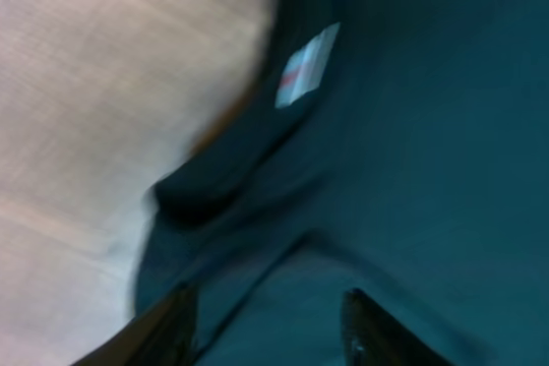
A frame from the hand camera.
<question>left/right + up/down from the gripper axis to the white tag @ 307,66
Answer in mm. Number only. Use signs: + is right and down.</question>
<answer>(18, -52)</answer>
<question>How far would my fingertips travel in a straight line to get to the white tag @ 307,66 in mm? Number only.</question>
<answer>116</answer>
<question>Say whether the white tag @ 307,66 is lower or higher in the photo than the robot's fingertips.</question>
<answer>higher</answer>
